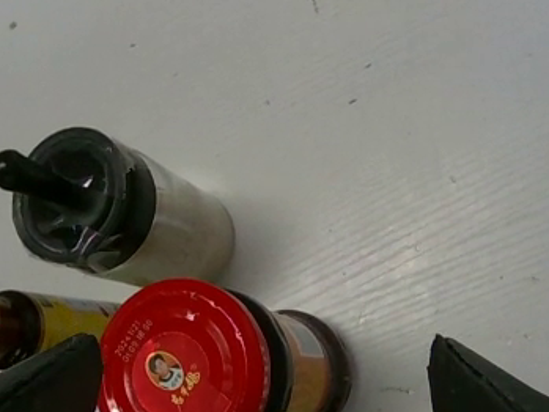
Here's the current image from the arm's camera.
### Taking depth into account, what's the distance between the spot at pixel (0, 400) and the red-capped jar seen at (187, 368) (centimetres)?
11.1

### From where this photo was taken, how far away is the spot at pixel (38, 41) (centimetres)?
45.3

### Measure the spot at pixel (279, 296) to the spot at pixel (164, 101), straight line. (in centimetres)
14.9

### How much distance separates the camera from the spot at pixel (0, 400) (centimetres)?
9.6

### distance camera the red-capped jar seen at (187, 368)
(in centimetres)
20.3

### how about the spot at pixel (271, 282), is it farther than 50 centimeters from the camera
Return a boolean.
False

